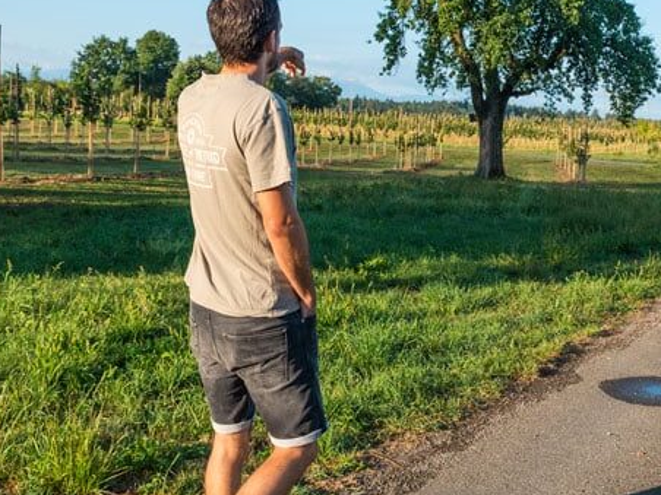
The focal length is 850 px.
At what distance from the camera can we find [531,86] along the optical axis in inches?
1077

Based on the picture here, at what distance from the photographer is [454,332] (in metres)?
7.00

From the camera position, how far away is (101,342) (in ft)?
20.8

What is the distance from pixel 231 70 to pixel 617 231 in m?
11.1

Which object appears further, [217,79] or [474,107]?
[474,107]

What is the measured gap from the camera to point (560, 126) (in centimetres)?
7466

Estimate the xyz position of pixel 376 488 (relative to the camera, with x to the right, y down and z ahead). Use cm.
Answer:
(24, 119, 425)

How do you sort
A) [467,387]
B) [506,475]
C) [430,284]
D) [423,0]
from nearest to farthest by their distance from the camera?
1. [506,475]
2. [467,387]
3. [430,284]
4. [423,0]

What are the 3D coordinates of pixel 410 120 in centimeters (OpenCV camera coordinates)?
(651, -1028, 6762)

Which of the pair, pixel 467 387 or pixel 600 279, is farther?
pixel 600 279

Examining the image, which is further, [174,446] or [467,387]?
[467,387]

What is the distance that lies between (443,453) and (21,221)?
39.5ft

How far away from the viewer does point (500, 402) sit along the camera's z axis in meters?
5.53

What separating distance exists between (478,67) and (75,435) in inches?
959

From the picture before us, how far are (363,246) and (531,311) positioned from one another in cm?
418

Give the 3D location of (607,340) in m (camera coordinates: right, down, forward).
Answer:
(2.40, 0.81, 7.12)

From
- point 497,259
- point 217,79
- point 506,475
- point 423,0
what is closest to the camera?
point 217,79

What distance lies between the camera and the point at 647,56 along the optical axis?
1055 inches

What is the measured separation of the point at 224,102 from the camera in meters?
3.00

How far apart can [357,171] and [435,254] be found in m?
27.0

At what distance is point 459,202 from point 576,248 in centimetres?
674

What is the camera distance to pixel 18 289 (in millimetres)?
8333

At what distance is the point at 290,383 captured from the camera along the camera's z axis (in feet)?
10.3
